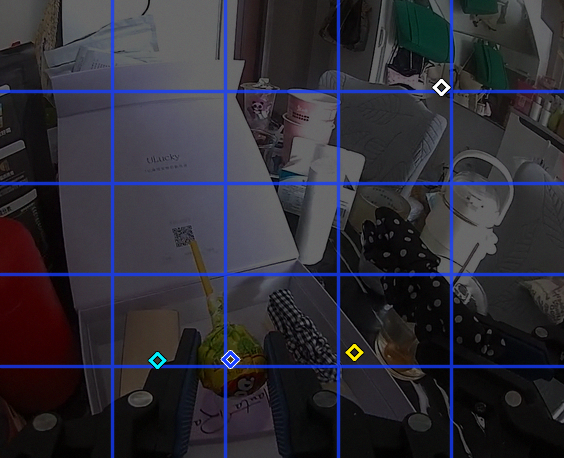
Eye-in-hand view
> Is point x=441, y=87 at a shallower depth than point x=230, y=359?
no
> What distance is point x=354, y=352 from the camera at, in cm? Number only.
26.4
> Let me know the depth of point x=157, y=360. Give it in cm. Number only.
20.1
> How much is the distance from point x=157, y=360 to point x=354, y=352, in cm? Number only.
16.8
